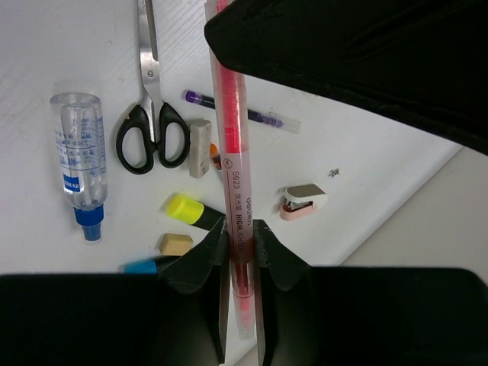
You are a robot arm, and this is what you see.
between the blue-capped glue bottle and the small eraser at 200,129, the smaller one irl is the small eraser.
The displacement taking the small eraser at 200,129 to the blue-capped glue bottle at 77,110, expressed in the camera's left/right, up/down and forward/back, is 7.3 cm to the left, 0.1 cm up and 6.6 cm back.
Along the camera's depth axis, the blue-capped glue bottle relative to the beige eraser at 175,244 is closer.
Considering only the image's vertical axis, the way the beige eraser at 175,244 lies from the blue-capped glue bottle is down.
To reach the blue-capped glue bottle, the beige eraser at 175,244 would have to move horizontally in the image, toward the left.
